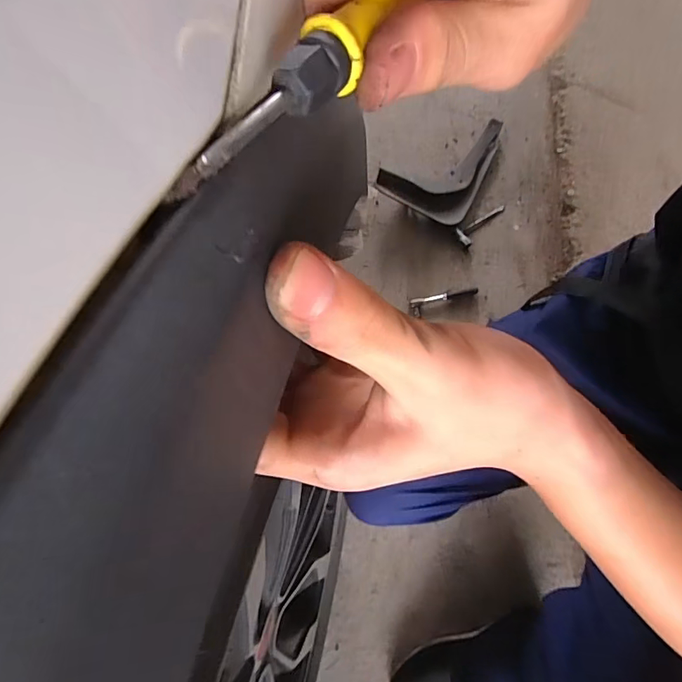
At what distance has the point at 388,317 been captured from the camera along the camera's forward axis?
0.128 m

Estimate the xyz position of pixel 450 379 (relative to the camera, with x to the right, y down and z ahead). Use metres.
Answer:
(0.035, 0.012, 0.141)

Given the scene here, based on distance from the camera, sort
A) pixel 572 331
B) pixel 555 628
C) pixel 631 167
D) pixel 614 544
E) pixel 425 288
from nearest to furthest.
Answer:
pixel 614 544
pixel 555 628
pixel 572 331
pixel 425 288
pixel 631 167

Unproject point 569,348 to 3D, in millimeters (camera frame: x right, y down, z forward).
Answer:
(256, 7, 492)

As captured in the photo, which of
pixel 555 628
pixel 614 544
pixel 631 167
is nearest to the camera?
pixel 614 544

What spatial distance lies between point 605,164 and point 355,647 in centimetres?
110.1

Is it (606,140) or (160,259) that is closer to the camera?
(160,259)

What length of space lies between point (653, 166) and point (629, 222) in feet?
0.659

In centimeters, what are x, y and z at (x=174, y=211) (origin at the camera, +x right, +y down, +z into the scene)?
(-2.8, -2.2, 8.1)

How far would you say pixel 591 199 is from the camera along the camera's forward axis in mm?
968

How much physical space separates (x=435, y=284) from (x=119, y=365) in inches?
35.21

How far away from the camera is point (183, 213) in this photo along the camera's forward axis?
0.083m

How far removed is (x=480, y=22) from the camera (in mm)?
129

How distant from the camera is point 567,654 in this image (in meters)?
0.333

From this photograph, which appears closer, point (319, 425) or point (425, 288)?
point (319, 425)

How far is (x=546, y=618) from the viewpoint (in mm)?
371

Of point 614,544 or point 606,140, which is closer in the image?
point 614,544

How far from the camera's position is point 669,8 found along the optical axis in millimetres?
1329

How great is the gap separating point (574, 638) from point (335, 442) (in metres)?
0.325

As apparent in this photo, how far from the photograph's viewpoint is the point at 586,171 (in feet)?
3.225

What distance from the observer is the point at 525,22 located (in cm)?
13.5

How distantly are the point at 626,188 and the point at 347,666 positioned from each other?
1108 millimetres

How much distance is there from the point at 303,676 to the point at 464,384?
65.5 cm
